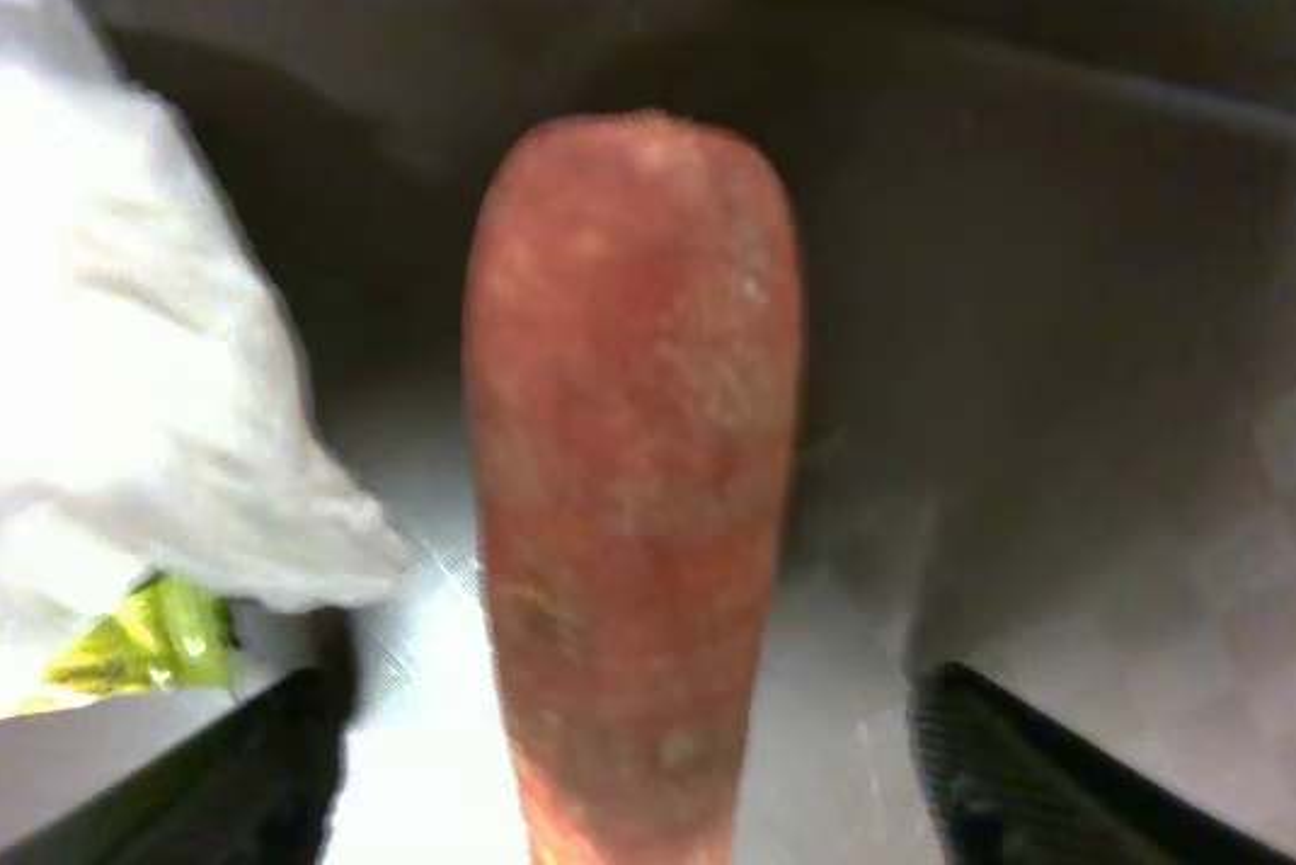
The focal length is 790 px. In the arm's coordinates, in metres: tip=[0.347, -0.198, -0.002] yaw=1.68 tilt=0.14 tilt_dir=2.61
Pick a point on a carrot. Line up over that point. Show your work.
Carrot: at (633, 308)
Going straight down, the gripper lands at: (613, 708)
Error right in the picture ≈ 0.000 m
Error up in the picture ≈ 0.054 m
Picture right, in the arm's axes = (cos(yaw), sin(yaw)) = (cos(1.68), sin(1.68)) = (-0.109, 0.994)
Picture up, in the arm's axes = (-sin(yaw), cos(yaw)) = (-0.994, -0.109)
Move = error right * picture right + error up * picture up = 0.000 * (-0.109, 0.994) + 0.054 * (-0.994, -0.109) = (-0.054, -0.006) m
New position = tip + move = (0.347, -0.198) + (-0.054, -0.006) = (0.293, -0.204) m
Distance to move = sqrt((-0.054)^2 + (-0.006)^2) = 0.054 m
Already lined up (within 0.02 m)? 0.054 >= 0.02, so no
